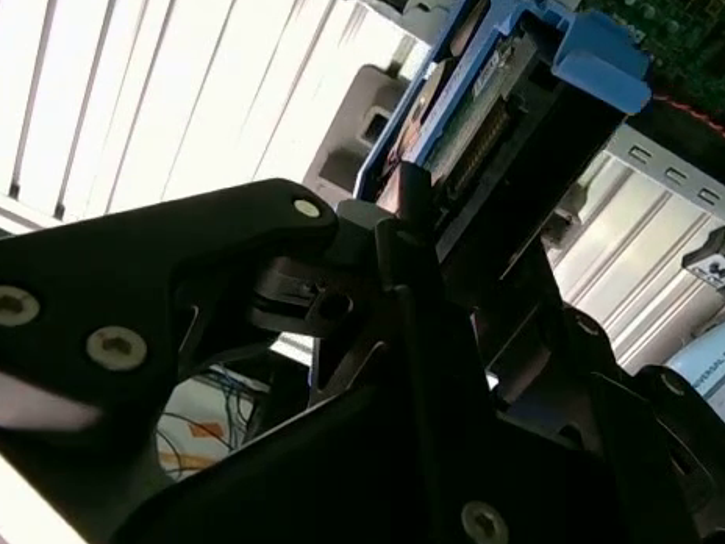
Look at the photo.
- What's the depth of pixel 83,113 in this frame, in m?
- 0.506 m
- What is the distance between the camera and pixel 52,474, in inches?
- 2.7 in
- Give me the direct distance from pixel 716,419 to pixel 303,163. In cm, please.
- 42.7 cm
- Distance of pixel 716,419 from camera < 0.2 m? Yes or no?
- yes
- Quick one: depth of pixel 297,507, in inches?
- 2.6 in
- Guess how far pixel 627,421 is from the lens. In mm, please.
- 90 mm
